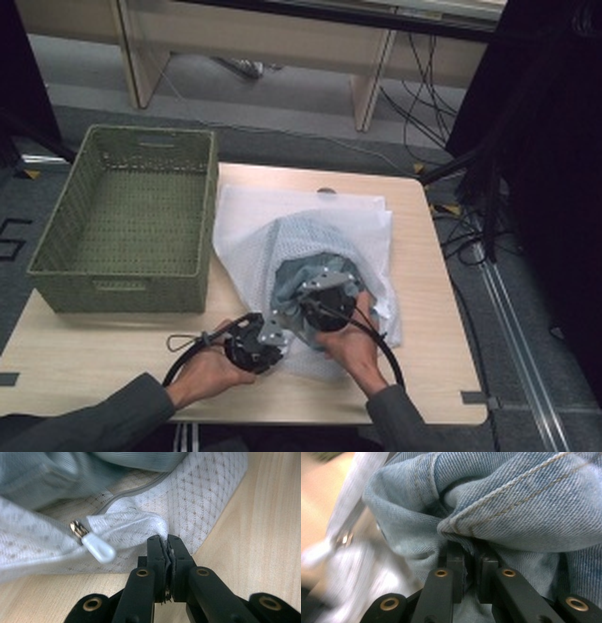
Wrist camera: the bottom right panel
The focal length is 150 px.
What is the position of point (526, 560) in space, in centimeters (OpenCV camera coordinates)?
(4.2, 1.3, 8.7)

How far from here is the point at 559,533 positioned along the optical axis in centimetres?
6.5

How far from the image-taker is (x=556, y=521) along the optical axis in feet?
0.207

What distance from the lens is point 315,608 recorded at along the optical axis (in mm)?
99

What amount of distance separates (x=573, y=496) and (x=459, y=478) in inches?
1.96

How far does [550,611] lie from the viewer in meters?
0.049

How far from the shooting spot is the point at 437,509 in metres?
0.092

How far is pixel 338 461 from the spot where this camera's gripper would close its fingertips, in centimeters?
17.2

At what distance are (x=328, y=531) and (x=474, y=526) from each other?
0.127m

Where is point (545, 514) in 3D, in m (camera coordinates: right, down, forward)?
(0.039, -0.009, 0.063)

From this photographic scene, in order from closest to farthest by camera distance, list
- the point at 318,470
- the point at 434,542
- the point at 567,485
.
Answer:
the point at 567,485, the point at 434,542, the point at 318,470

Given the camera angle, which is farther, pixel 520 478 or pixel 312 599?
pixel 312 599

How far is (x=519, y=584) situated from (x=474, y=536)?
3.0 centimetres

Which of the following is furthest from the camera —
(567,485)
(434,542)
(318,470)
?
(318,470)

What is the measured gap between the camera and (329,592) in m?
0.111

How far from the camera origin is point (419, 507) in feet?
0.298

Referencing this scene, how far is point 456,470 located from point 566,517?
5.3 cm

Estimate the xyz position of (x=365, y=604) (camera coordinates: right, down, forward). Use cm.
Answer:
(-6.1, 4.8, 11.0)

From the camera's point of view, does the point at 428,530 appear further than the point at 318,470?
No

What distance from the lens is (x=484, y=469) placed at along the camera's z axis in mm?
75

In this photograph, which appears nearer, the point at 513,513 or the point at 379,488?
the point at 513,513

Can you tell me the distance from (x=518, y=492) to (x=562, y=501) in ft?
0.057

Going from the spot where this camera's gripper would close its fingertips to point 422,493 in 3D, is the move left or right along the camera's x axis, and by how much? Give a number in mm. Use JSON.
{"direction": "left", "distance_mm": 24}

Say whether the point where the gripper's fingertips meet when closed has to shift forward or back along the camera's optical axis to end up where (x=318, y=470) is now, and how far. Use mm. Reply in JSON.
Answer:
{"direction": "forward", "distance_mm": 50}

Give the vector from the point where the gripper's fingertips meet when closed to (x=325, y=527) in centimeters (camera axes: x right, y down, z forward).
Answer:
(-11.5, -1.5, 1.7)

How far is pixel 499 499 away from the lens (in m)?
0.066
